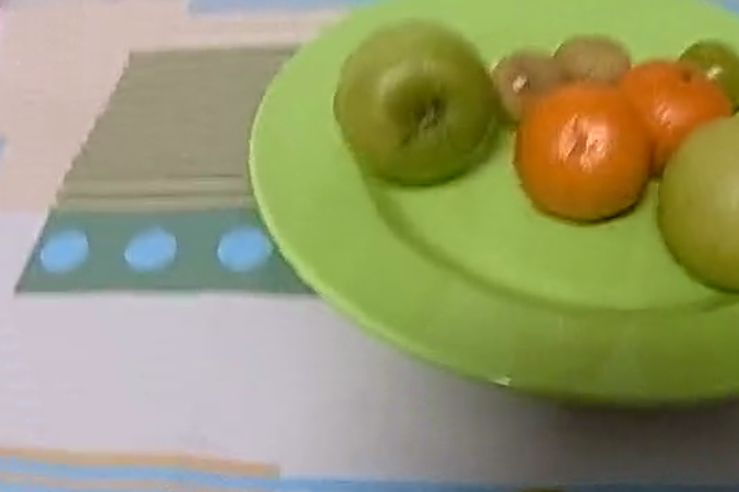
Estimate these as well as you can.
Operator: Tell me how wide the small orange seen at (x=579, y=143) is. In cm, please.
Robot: Roughly 3.9 cm.
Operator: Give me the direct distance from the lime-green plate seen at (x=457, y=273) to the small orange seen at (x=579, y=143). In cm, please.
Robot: Roughly 5.1 cm.
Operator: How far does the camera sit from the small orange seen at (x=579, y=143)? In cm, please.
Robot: Roughly 23.4 cm.
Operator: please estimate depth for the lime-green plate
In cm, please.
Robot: Roughly 23.4 cm.
